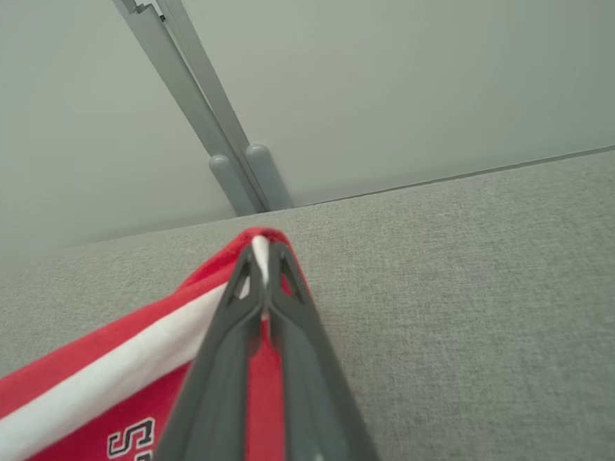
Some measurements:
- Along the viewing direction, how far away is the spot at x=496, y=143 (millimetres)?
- In this image, the depth of the spot at x=496, y=143 is roughly 554 mm.
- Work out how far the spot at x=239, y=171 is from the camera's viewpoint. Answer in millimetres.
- From the viewpoint of this photo, the spot at x=239, y=171 is 588 mm away.
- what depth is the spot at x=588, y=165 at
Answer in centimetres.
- The spot at x=588, y=165 has a depth from the camera of 22.4 cm.
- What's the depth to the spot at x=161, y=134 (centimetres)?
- The range from the camera to the spot at x=161, y=134 is 52.3 cm.
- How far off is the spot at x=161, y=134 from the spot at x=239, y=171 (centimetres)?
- The real-world distance between the spot at x=239, y=171 and the spot at x=161, y=134 is approximately 14.3 cm.
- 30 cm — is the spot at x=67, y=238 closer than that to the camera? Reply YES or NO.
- NO
